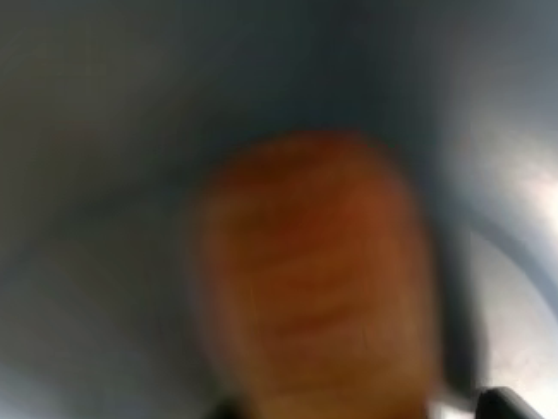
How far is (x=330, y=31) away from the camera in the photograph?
7.6 centimetres

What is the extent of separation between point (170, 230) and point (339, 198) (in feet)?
0.089

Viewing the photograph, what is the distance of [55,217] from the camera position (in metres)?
0.086

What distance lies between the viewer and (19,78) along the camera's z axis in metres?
0.080

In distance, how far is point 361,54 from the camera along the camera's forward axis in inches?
3.04

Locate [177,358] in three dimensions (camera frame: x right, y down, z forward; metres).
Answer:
(-0.016, 0.024, 0.093)

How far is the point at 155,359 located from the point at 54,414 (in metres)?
0.020

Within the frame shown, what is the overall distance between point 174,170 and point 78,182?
0.014m

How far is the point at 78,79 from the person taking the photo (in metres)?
0.080

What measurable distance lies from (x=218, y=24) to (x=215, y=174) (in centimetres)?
2.0

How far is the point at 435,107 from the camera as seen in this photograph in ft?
0.260

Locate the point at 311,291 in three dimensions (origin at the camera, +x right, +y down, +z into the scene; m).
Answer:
(0.005, 0.011, 0.074)

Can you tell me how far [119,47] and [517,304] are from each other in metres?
0.072

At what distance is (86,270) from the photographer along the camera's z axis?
8.9 centimetres

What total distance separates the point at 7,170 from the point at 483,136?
0.068 m

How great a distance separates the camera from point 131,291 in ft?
0.295

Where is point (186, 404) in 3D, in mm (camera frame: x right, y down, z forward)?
(-15, 33, 96)

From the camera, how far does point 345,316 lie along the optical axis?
74 millimetres
